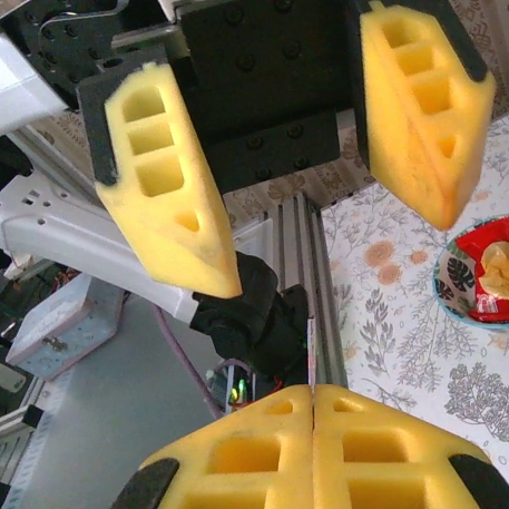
For the fingertips to be even with the small bowl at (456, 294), the arm must advance 27.0 centimetres.
Seen from the wrist camera, the small bowl is offset from the fingertips by 13.7 centimetres right.
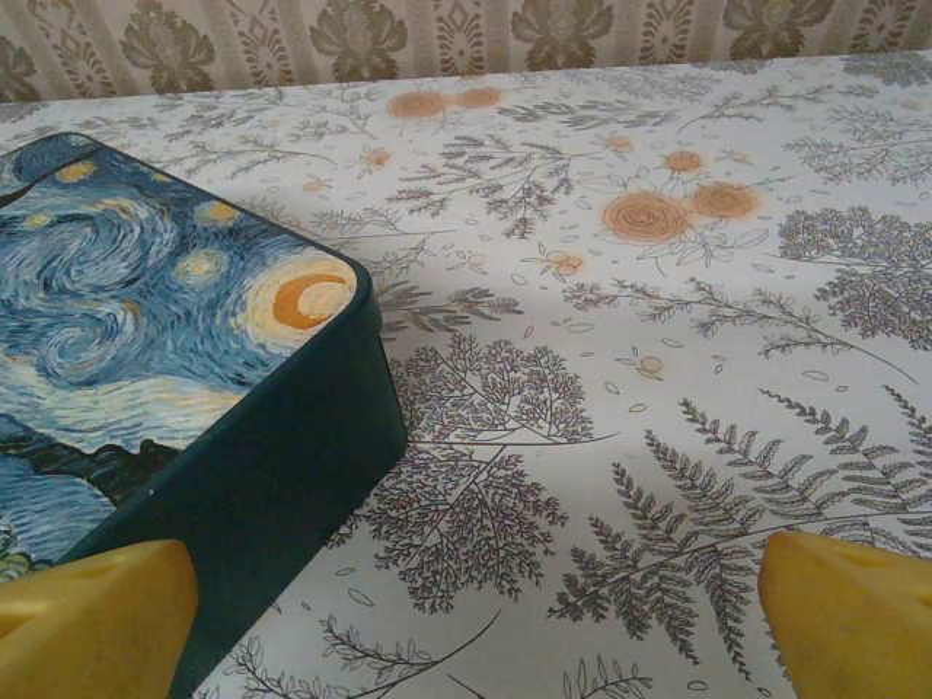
For the fingertips to be even with the painted tin box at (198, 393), the arm must advance 4.2 centimetres.
Seen from the wrist camera, the painted tin box is offset from the fingertips by 6.2 centimetres left.
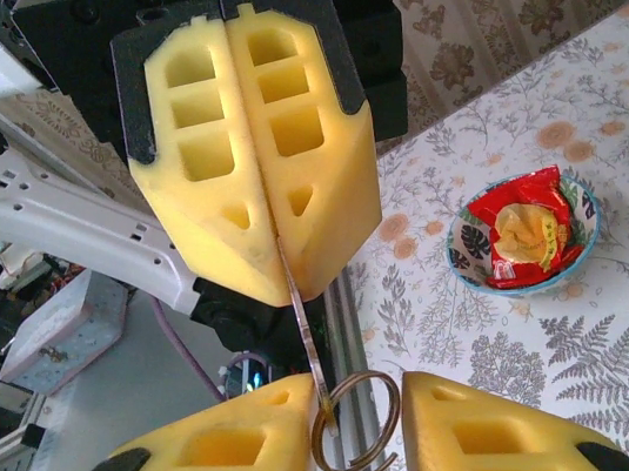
For the fingertips to be even with the small bowl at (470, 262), the arm must advance 27.8 centimetres.
Seen from the wrist camera, the small bowl is offset from the fingertips by 10.2 centimetres right.
